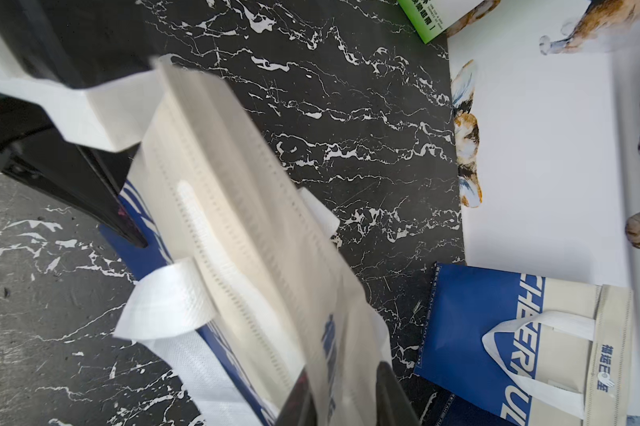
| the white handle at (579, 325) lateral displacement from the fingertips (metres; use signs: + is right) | +0.293 |
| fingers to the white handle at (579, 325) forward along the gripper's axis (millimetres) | 192 |
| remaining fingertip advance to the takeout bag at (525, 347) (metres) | 0.204 |
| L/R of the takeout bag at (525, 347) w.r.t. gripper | right |
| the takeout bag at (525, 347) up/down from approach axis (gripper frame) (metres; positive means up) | -0.226 |
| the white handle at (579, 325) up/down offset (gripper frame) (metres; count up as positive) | -0.173 |
